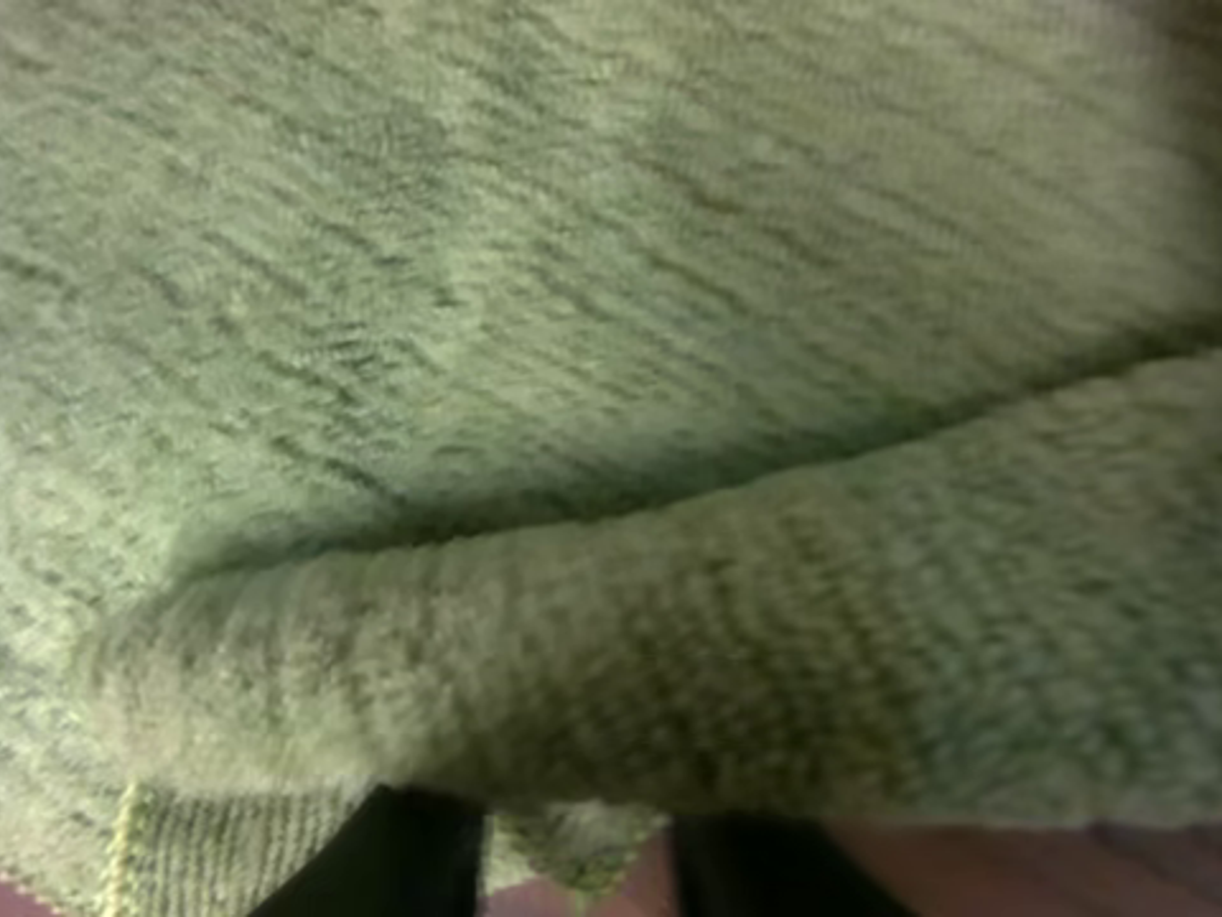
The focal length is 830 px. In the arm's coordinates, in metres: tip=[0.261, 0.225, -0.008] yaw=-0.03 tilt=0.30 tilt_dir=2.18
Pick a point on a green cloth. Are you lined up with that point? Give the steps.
Green cloth: pixel (602, 411)
Going straight down, the gripper lands at: (574, 734)
Gap right in the image: about 0.003 m
Gap up in the image: about 0.040 m
Image right, in the arm's axes = (cos(yaw), sin(yaw)) = (cos(-0.03), sin(-0.03)) = (1.000, -0.030)
Image up, in the arm's axes = (-sin(yaw), cos(yaw)) = (0.030, 1.000)
Move = gap right * image right + gap up * image up = 0.003 * (1.000, -0.030) + 0.040 * (0.030, 1.000) = (0.004, 0.040) m
Target = tip + move = (0.261, 0.225) + (0.004, 0.040) = (0.265, 0.265) m
Length of the move = sqrt(0.004^2 + 0.040^2) = 0.040 m
Lined up (within 0.02 m)? 0.040 >= 0.02, so no
